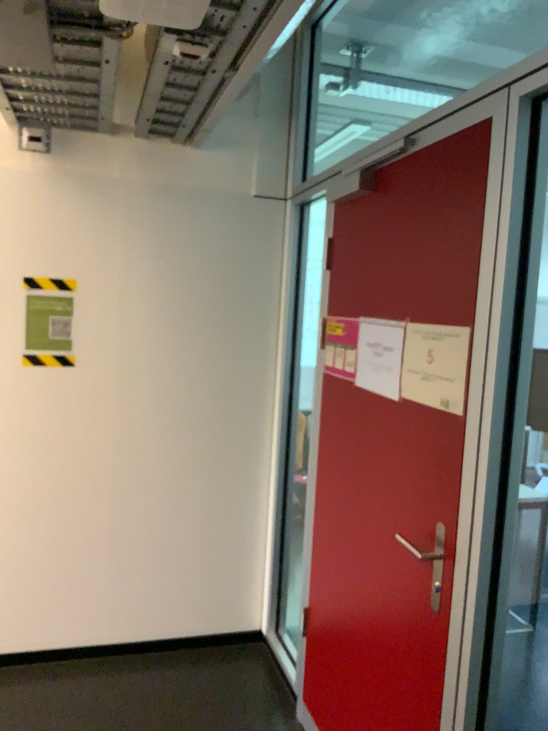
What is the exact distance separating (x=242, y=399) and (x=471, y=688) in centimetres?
169

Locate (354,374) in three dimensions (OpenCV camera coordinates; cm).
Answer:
(27, 6, 207)

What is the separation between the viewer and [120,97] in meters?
2.35

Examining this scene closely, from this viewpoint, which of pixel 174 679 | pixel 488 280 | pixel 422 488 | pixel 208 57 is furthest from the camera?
pixel 174 679

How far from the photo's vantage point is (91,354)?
8.76 ft

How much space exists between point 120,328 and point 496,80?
184cm

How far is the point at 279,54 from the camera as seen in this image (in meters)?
2.70

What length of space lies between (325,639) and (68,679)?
1.19 m

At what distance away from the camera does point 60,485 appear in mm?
2680

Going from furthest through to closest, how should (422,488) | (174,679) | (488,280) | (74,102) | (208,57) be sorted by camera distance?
(174,679) → (74,102) → (208,57) → (422,488) → (488,280)

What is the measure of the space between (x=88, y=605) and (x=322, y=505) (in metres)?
1.25

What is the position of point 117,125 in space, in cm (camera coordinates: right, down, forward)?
(-59, -88, 233)

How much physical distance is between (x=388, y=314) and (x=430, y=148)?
0.47 m

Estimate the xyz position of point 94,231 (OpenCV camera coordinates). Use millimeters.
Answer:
(-763, -539, 2627)

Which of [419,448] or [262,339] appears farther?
[262,339]

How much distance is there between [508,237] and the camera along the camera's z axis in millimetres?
1318

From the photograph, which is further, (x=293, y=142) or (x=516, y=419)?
(x=293, y=142)

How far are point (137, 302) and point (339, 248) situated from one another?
100cm

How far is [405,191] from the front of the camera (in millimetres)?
1763

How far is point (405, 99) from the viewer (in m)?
3.73

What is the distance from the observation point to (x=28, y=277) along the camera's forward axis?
2.56 m

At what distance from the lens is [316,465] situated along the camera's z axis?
2387 millimetres

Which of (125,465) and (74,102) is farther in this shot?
(125,465)
